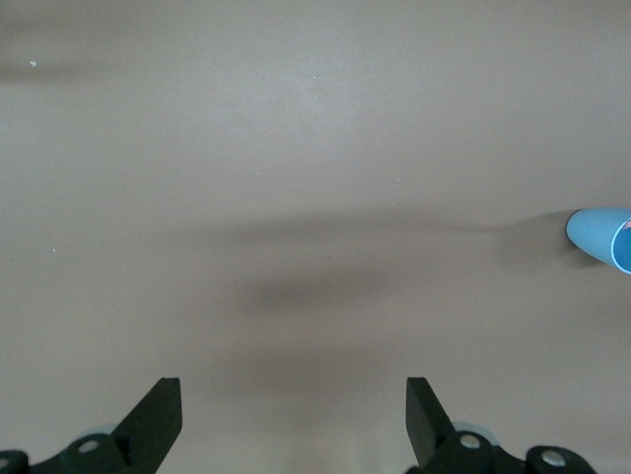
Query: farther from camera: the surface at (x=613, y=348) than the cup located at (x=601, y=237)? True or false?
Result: True.
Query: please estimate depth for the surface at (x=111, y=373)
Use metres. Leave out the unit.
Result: 0.587
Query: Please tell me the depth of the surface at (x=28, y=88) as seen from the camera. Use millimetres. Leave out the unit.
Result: 486
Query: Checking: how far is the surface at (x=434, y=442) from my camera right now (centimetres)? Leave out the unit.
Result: 11.4
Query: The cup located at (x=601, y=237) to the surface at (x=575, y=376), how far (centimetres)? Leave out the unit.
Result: 25.0
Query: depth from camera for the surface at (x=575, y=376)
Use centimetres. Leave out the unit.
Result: 59.4
